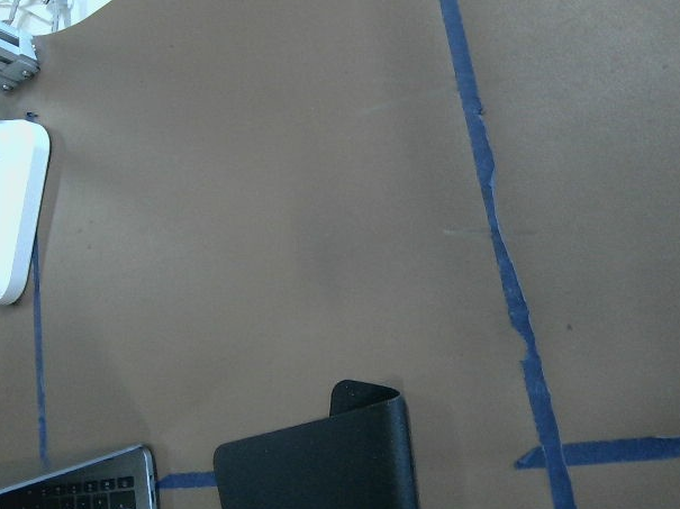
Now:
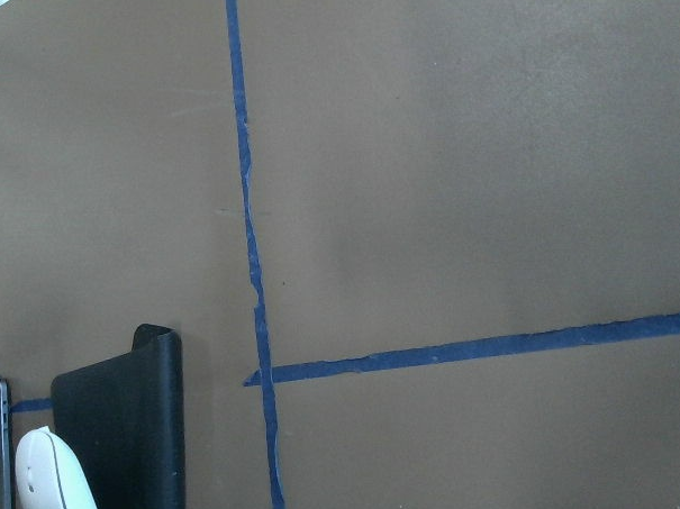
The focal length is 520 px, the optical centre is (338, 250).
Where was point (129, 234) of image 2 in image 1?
[312, 264]
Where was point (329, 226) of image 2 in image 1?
[639, 246]
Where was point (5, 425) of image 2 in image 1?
[153, 505]
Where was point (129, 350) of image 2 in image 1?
[327, 414]
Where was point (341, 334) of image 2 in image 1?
[678, 398]
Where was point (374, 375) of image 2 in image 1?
out of view
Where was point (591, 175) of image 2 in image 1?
out of view
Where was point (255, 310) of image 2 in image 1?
[524, 364]
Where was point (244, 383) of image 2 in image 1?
[517, 465]
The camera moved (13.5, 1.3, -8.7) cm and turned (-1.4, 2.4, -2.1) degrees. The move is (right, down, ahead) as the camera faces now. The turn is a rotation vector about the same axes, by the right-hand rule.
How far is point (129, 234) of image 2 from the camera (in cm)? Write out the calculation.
In image 1: (312, 264)
Lens distortion: small
With the camera's turn undone = (312, 264) rotated by (1.4, -2.4, 2.1) degrees = (290, 250)
Disparity in x = 290 - 129 = 161 px
Pixels from centre = 290 - 338 = -48 px
Depth = (focal length * move right - pixels from centre * move ahead) / disparity = (520 * 13.5 - (-48) * (-8.7)) / 161 = (7020 - 417.6) / 161 = 6602.4 / 161 = 41.0 cm
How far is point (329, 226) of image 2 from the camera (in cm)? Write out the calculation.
In image 1: (639, 246)
Lens distortion: small
With the camera's turn undone = (639, 246) rotated by (1.4, -2.4, 2.1) degrees = (611, 244)
Disparity in x = 611 - 329 = 282 px
Pixels from centre = 611 - 338 = 273 px
Depth = (focal length * move right - pixels from centre * move ahead) / disparity = (520 * 13.5 - 273 * (-8.7)) / 282 = (7020 - (-2375.1)) / 282 = 9395.1 / 282 = 33.3 cm
